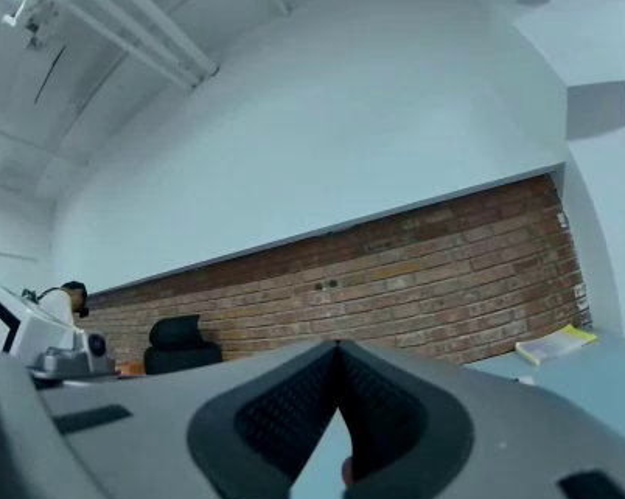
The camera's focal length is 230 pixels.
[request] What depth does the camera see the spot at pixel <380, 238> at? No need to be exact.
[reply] 992mm
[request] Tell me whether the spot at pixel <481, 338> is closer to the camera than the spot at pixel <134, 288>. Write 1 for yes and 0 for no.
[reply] 1
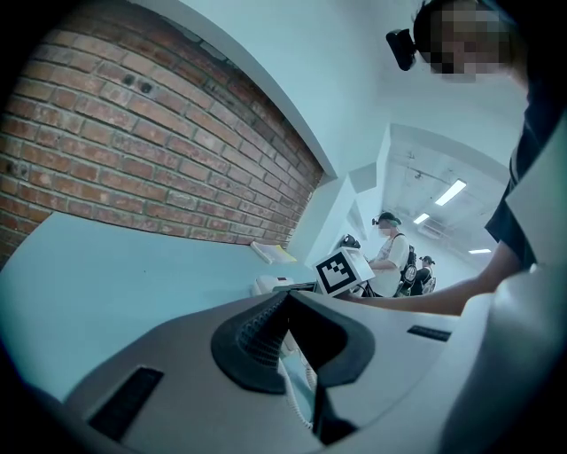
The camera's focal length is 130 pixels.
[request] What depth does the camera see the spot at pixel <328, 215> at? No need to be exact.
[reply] 935mm
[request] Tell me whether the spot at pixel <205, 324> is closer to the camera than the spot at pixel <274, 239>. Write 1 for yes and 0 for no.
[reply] 1
